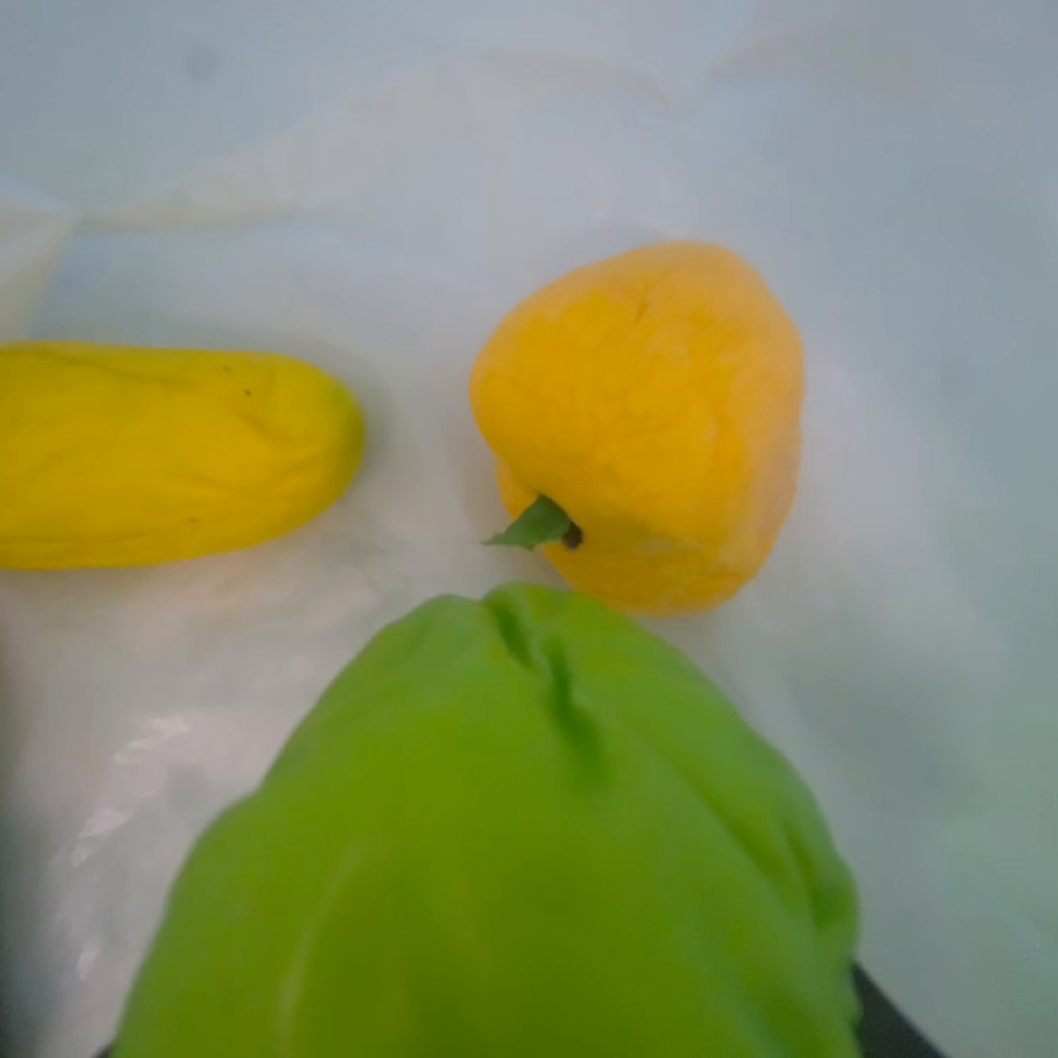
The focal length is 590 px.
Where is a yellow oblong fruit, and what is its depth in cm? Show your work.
Pixel: (23, 453)
Endpoints: (81, 343), (81, 567)
Size in the image = 567 - 343 = 224 px
Real size ~ 4.3 cm
Distance = focal length * real size / size in the image = 590 * 4.3 / 224 = 11.3 cm
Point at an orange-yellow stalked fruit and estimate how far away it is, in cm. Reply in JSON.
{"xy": [640, 368], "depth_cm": 9.6}
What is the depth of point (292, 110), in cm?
19.3
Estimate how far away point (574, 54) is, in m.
0.20
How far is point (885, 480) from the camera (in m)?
0.15
